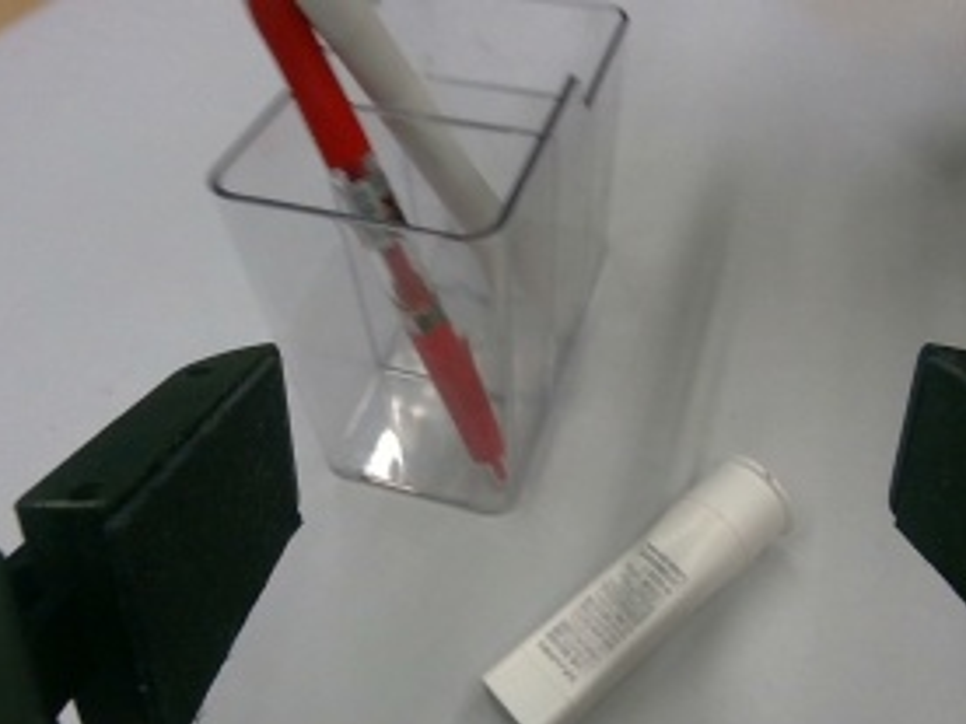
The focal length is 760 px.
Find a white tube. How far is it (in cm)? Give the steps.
Pixel: (722, 522)
Endpoints: (511, 715), (772, 477)
Size in the image = √((772 − 511)² + (715 − 477)²) = 353 px
Physical size ≈ 8.9 cm
Depth = focal length × physical size ÷ size in the image = 760 × 8.9 ÷ 353 = 19.2 cm
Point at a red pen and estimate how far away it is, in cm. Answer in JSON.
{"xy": [341, 138], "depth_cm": 17.0}
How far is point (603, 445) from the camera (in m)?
0.236
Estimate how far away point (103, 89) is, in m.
0.364
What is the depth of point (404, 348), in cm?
17.0
